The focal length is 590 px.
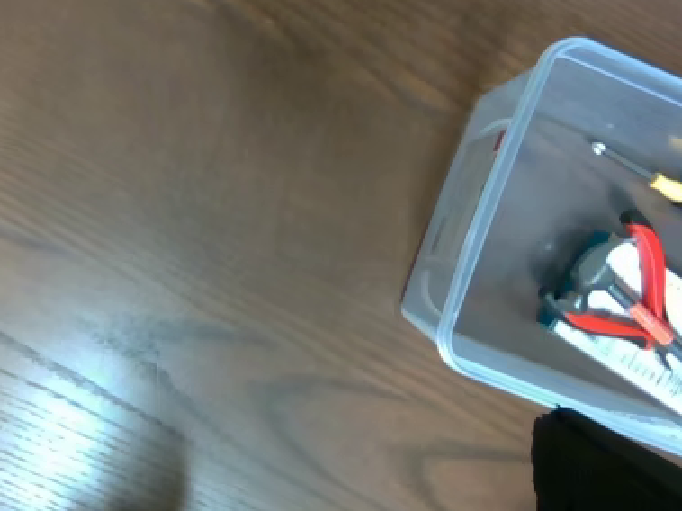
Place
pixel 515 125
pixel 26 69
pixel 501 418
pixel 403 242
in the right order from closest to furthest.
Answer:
pixel 515 125, pixel 26 69, pixel 403 242, pixel 501 418

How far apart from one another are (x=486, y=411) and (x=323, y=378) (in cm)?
11.9

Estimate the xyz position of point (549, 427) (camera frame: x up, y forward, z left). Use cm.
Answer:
(-2.7, 9.8, -3.2)

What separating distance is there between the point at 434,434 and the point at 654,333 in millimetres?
155

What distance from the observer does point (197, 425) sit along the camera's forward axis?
0.38 metres

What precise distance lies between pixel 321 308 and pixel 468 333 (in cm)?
10.5

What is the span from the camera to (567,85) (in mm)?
360

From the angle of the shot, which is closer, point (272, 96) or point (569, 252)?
point (272, 96)

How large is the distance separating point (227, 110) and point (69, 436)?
235mm

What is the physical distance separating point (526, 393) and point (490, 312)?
101mm

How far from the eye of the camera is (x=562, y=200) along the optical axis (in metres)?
0.43

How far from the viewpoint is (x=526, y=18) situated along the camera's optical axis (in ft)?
1.36

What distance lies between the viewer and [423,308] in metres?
0.36

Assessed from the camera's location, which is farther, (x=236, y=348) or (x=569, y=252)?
(x=569, y=252)

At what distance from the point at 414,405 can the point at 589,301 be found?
0.13m

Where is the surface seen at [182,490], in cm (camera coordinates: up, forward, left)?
(-15.6, 38.1, 10.6)

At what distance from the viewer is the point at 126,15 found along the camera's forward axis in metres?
0.35

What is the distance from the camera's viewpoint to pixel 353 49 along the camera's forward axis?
386 mm

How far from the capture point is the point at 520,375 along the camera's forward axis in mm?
331

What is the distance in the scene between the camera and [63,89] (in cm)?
34.2

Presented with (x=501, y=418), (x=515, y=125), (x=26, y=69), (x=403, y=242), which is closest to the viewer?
(x=515, y=125)

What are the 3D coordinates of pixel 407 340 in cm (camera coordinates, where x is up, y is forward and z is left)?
(-5.8, 41.1, -4.3)

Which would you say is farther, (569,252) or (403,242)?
(569,252)
